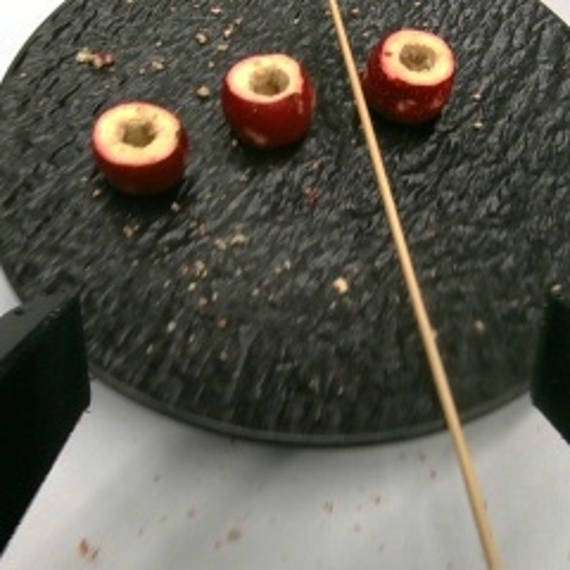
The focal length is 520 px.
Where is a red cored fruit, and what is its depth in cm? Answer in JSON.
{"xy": [269, 91], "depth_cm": 17.5}
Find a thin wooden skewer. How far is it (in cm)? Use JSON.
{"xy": [435, 364], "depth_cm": 13.5}
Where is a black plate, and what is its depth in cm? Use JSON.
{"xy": [276, 359], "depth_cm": 14.0}
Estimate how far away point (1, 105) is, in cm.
16.9
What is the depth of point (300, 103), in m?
0.165
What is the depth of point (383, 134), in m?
0.182
